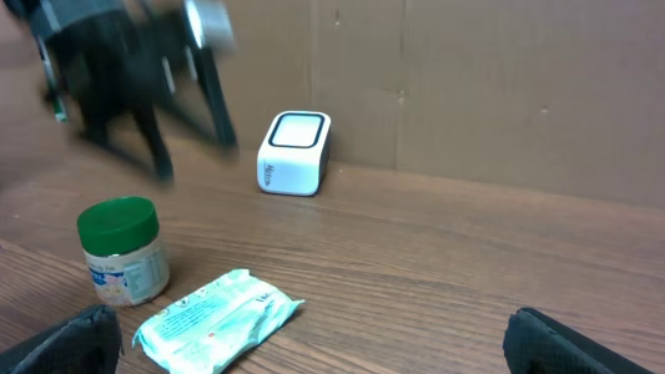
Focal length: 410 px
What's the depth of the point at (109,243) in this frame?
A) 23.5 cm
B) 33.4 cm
B
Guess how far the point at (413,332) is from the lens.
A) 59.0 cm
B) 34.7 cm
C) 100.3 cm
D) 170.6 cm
B
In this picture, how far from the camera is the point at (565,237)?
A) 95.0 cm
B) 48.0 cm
B
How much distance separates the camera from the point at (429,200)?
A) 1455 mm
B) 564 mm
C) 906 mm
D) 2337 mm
B
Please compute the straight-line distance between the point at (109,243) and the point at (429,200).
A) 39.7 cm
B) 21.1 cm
A
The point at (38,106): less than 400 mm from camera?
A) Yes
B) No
B
